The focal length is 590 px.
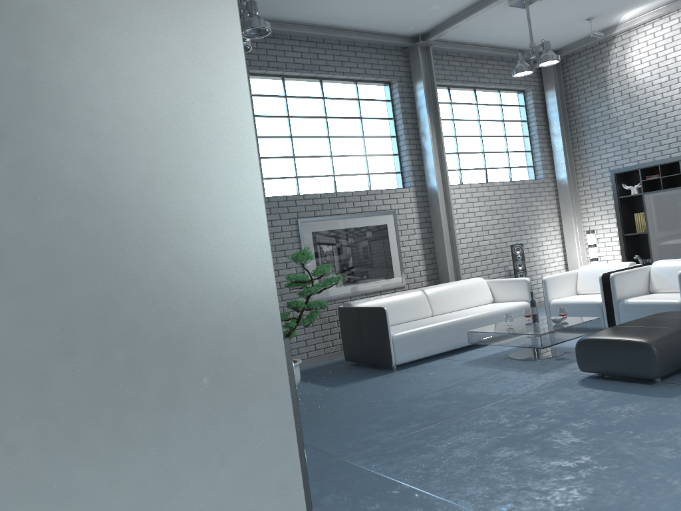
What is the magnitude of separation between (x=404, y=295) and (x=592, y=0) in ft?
14.7

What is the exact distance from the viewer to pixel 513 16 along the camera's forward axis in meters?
7.68

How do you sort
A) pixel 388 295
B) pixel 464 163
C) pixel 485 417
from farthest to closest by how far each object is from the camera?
pixel 464 163 > pixel 388 295 > pixel 485 417

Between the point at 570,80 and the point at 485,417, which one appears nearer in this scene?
the point at 485,417

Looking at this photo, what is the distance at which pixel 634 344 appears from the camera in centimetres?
428

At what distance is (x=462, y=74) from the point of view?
8684 millimetres

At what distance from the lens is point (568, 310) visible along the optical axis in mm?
6652

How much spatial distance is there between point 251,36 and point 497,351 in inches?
155

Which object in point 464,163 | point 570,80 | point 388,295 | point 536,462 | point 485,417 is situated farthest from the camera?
point 570,80

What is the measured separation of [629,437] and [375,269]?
4.47 meters

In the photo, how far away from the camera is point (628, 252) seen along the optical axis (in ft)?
27.7

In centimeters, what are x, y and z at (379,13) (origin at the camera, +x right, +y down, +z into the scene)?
(46, -286, 698)

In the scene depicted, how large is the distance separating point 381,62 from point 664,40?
400cm

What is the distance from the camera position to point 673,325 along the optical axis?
455cm

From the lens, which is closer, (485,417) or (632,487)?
(632,487)

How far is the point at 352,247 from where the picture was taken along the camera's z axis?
7.37 meters

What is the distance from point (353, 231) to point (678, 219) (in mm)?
4302

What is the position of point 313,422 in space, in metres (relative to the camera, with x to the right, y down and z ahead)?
(-0.20, 1.27, 4.46)

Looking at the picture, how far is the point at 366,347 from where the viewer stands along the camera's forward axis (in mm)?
6212

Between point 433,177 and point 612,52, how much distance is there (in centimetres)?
361

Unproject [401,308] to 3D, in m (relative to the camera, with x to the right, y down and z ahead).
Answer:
(0.69, 0.60, 6.73)

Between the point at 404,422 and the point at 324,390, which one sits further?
the point at 324,390

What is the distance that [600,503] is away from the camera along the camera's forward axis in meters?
2.58
